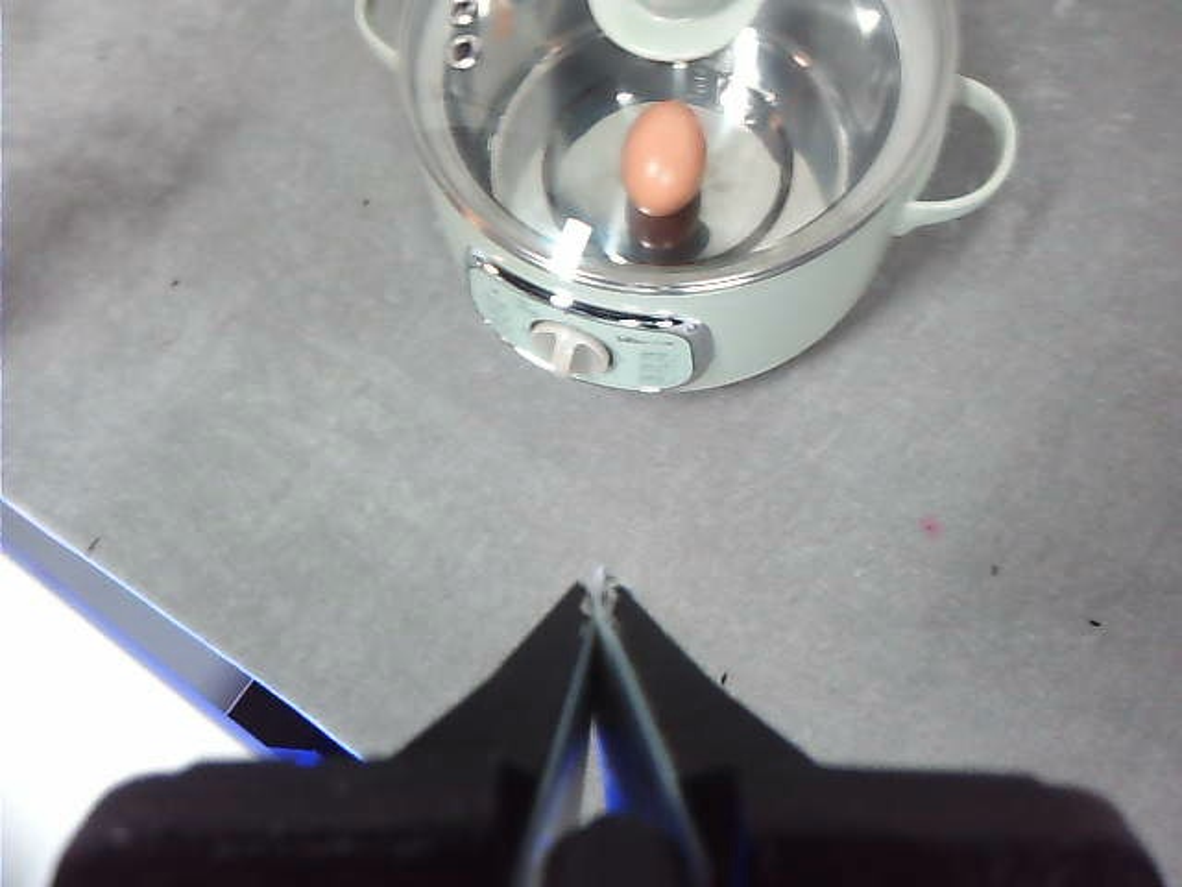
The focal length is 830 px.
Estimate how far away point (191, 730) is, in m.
0.43
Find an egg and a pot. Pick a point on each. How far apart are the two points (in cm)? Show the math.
Egg: pixel (662, 165), depth ~ 40.6 cm
Pot: pixel (822, 100), depth ~ 43.8 cm
Offset in the image plane ~ 9.7 cm
Depth offset = 43.8 - 40.6 = 3.2 cm
Total distance = sqrt(offset in the image plane**2 + depth offset**2) = sqrt(9.7**2 + 3.2**2) = 10.2 cm
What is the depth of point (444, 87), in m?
0.39
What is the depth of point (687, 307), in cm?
34.5
